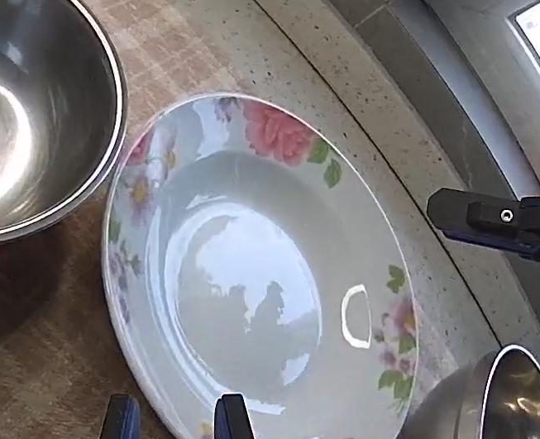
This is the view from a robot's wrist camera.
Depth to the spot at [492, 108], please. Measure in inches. The spot at [492, 108] sits about 18.7 in away.
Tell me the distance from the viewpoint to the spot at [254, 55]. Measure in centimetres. 37.7 cm or so.
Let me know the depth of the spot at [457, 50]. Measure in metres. The spot at [457, 50] sits about 0.473 m away.
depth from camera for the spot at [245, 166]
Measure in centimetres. Estimated at 24.3 cm.
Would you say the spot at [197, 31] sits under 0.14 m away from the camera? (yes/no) no
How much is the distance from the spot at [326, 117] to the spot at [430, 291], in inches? It comes to 6.7 in.
